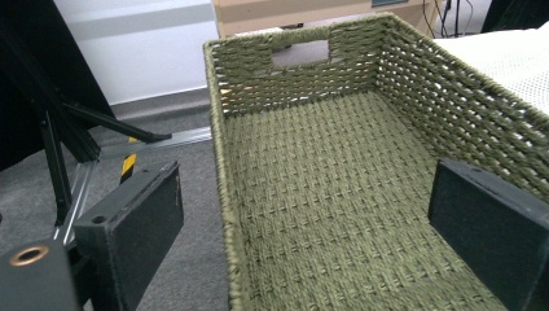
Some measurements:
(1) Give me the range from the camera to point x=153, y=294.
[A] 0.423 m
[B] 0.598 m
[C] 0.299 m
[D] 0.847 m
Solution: [D]
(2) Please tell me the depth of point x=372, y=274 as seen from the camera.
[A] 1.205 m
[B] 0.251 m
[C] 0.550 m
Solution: [B]
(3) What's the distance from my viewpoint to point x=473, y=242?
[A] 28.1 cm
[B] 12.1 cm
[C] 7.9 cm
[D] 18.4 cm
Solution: [C]
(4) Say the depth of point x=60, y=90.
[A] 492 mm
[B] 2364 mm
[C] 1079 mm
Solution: [C]
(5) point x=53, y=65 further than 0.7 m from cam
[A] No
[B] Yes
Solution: [B]
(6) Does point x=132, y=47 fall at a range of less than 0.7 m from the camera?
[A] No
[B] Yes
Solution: [A]
